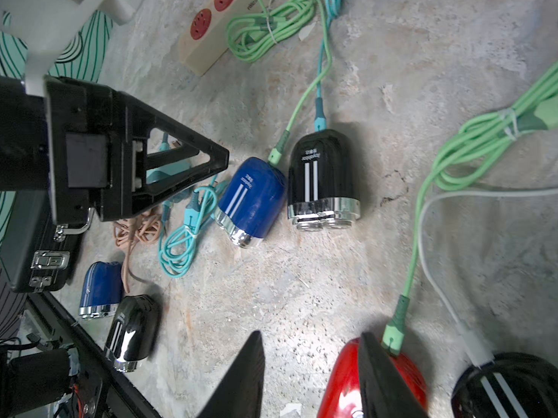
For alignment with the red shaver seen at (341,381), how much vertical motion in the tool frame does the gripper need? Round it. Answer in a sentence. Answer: Seen from the wrist camera, the red shaver seen at (341,381) sits off the gripper axis vertically, at 7 centimeters down.
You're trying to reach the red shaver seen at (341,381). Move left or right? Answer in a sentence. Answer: To bring the tool in line with the red shaver seen at (341,381), nudge it right.
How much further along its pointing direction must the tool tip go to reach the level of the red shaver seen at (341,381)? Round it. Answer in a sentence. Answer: For the fingertips to be even with the red shaver seen at (341,381), the arm must advance 3 centimeters.
